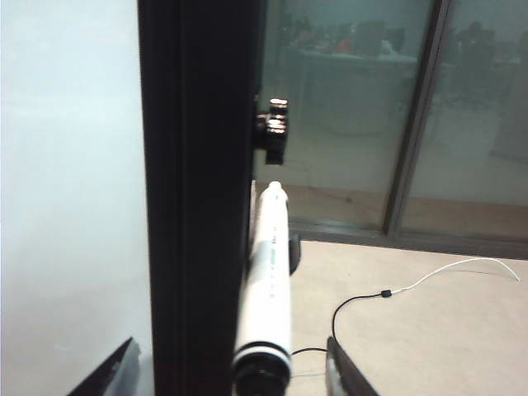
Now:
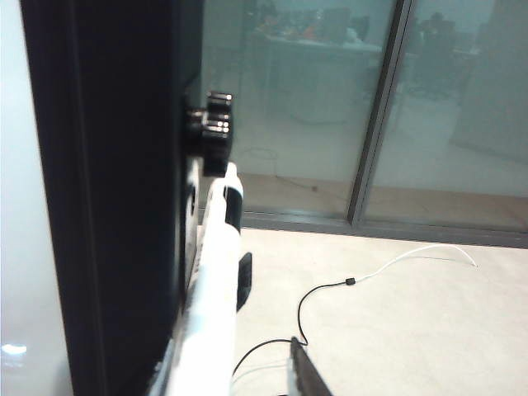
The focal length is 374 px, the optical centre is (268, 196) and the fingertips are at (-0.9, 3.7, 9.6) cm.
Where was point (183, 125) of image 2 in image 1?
[253, 124]
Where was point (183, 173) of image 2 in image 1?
[251, 161]
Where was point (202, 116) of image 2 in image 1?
[265, 117]
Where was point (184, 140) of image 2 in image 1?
[253, 135]
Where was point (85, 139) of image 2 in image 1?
[182, 131]
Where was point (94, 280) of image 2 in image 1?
[180, 240]
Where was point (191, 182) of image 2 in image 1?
[255, 171]
